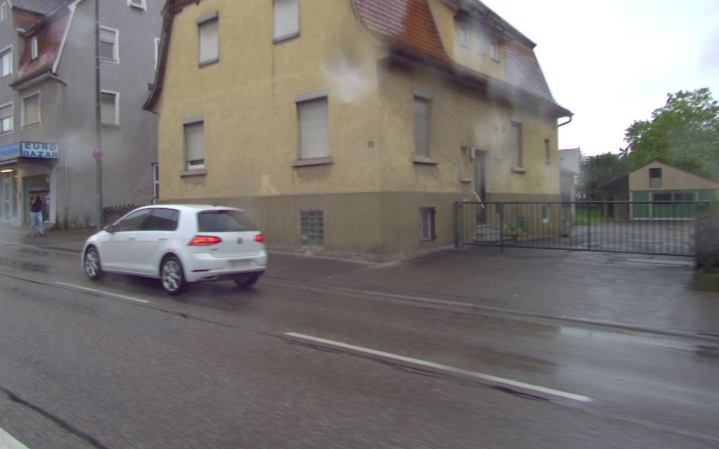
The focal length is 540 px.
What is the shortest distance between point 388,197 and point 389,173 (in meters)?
0.56

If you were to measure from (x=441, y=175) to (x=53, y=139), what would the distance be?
17.4 meters

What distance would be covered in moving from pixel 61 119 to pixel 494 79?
1786cm

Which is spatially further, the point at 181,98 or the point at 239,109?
the point at 181,98

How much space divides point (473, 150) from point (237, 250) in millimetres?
9470

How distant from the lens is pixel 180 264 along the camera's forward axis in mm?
8291

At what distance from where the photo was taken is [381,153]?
12180mm

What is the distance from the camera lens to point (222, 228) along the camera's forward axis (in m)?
8.08

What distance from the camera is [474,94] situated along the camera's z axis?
16.0 meters

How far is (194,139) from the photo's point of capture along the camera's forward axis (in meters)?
16.3

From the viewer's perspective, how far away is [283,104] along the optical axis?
13718 millimetres

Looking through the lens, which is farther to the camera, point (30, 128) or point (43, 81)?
point (30, 128)

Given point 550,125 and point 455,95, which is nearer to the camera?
point 455,95

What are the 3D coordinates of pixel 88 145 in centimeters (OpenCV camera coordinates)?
(-1222, -343, 2324)

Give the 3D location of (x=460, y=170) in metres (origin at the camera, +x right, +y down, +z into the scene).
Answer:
(2.72, -1.44, 15.20)

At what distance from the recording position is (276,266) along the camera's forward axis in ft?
27.9

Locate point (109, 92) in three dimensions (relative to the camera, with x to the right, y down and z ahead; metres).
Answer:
(-11.65, -6.00, 24.06)

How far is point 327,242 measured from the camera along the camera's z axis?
1299cm

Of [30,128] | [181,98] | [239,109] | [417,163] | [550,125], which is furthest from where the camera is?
[30,128]

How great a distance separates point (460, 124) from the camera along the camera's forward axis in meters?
15.3

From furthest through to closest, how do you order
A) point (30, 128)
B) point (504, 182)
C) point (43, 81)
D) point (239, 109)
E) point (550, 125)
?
point (30, 128), point (43, 81), point (550, 125), point (504, 182), point (239, 109)

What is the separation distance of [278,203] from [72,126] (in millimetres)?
14166

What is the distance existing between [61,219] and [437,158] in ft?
55.7
